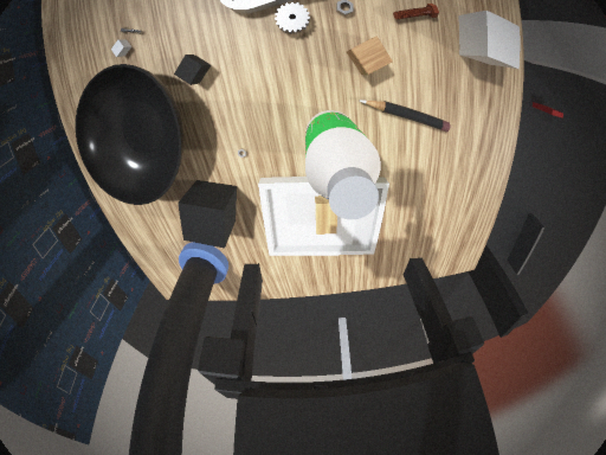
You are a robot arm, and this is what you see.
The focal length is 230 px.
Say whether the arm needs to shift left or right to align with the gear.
left
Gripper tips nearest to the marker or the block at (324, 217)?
That's the block.
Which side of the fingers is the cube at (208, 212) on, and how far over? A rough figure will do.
It's 13 centimetres left.
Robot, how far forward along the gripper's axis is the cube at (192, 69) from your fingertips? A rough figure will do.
Around 15 centimetres to go.
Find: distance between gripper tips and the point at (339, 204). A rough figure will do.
Something like 4 centimetres.
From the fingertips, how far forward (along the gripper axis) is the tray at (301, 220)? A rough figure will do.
Around 17 centimetres to go.
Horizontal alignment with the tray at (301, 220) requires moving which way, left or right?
Left, that's it.
